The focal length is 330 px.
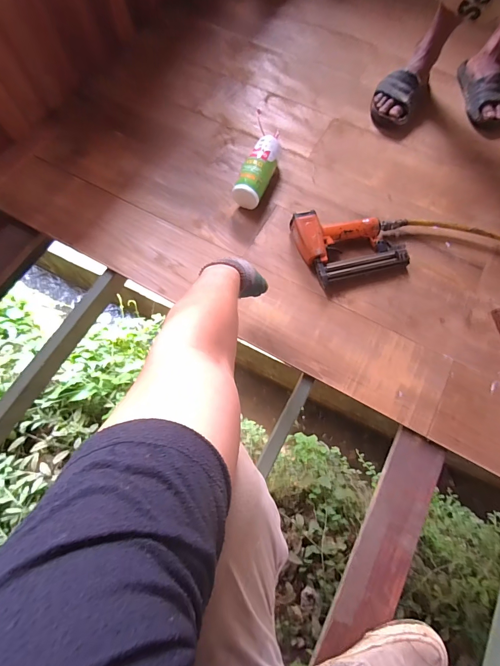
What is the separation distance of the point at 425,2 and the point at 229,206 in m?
0.740

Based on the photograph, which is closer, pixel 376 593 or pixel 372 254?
pixel 376 593

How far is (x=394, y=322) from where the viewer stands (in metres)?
0.707

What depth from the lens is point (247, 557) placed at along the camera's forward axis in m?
0.256

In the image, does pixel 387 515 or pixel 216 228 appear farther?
pixel 216 228

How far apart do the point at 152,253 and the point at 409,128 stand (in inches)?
29.64

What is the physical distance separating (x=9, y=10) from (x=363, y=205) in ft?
2.922

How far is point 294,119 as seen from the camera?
88.8cm

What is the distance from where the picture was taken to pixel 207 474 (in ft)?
0.627

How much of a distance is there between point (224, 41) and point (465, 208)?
2.841 feet

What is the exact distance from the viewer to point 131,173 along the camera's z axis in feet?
2.676

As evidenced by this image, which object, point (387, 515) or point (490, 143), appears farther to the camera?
point (490, 143)

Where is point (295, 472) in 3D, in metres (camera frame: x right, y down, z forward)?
(0.250, 0.762, 1.833)

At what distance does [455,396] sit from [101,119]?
1.072 metres

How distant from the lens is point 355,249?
77.5 centimetres

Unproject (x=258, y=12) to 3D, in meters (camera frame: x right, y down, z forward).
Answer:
(0.029, -1.048, 1.066)

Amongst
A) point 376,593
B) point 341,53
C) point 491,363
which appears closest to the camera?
point 376,593

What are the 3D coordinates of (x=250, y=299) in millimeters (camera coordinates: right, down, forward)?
(2, -74, 725)

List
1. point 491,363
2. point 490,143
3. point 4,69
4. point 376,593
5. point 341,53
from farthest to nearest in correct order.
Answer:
point 341,53, point 490,143, point 4,69, point 491,363, point 376,593

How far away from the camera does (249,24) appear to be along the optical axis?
104.4 centimetres

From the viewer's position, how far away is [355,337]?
69.9cm

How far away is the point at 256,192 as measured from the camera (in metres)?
0.756

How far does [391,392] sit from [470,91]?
859 mm
